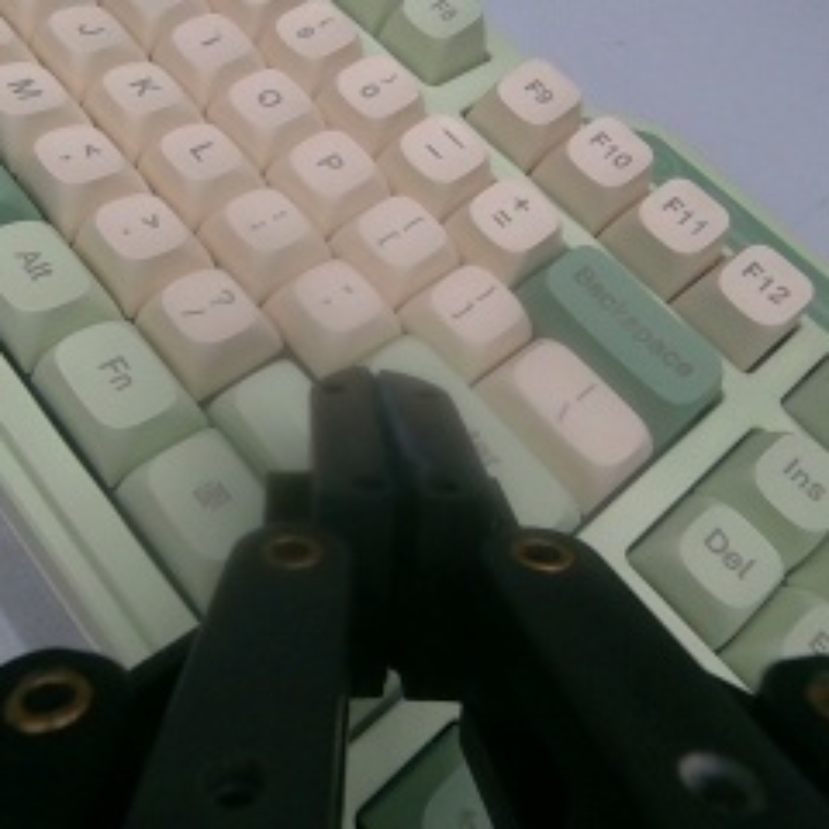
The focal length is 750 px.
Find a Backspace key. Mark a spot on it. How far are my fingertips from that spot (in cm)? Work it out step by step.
Where the fingertips would meet: at (368, 458), depth ~ 11.2 cm
Backspace key: at (630, 340), depth ~ 12.6 cm
Ahead = object depth - fingertip depth = 12.6 - 11.2 = 1.4 cm
Right of the fingertips ~ 4.5 cm
Down from the fingertips ~ -1.9 cm
Total distance = sqrt(ahead**2 + right**2 + down**2) = sqrt(1.4**2 + 4.5**2 + (-1.9)**2) = 5.1 cm
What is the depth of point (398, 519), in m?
0.078
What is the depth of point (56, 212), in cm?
12.5
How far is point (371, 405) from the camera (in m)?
0.092
